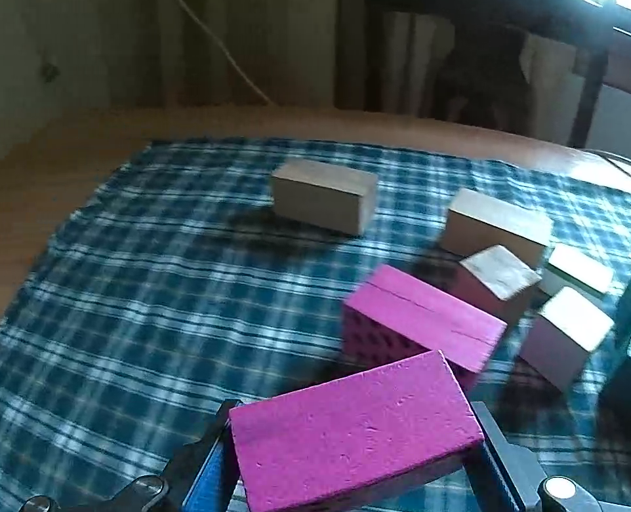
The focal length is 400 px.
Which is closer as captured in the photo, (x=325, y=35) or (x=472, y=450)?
(x=472, y=450)

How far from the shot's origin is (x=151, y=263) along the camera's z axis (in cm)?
22.9

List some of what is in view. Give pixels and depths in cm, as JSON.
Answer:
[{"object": "magenta block", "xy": [354, 442], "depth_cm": 8.6}, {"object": "plaid cloth", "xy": [101, 315], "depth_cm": 19.7}, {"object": "dark chair", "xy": [482, 39], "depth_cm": 52.9}]

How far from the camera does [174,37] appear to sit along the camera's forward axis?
2.027 ft

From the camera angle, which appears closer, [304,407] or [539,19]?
[304,407]

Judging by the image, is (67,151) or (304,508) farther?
(67,151)

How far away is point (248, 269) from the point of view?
221 millimetres

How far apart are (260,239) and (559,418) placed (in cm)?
18.9

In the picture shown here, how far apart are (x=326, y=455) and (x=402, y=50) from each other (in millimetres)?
641

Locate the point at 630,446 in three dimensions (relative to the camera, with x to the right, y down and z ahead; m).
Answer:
(0.139, 0.081, 0.123)

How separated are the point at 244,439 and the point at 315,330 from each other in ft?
0.325

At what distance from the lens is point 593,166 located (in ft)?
1.176

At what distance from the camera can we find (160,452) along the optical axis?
0.452 feet

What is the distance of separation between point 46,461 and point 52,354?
62 mm

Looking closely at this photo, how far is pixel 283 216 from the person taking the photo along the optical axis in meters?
0.260

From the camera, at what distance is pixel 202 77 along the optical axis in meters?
0.656

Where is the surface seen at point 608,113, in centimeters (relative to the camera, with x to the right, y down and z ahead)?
(51.1, -27.6, 55.2)

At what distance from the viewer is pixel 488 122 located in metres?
0.599
